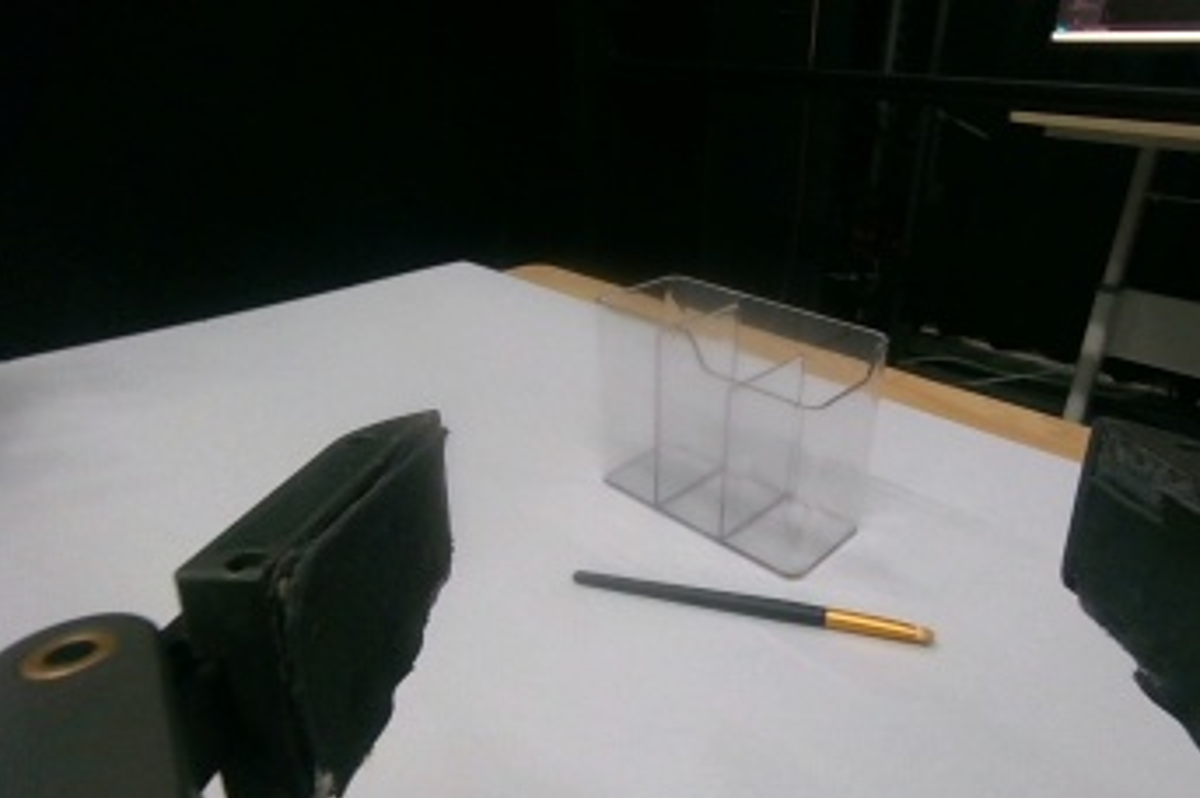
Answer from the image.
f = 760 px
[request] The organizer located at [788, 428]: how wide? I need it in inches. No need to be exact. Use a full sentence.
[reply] The estimated width of the organizer located at [788, 428] is 5 in.
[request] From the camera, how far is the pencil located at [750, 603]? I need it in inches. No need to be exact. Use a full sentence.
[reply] From where the picture was taken, the pencil located at [750, 603] is about 13 in away.
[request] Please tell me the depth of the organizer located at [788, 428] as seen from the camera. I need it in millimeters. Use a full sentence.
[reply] Seen from the camera, the organizer located at [788, 428] lies at a depth of 310 mm.
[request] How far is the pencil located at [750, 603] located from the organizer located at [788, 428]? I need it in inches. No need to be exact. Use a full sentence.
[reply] distance from the pencil located at [750, 603] to the organizer located at [788, 428] is roughly 3 in
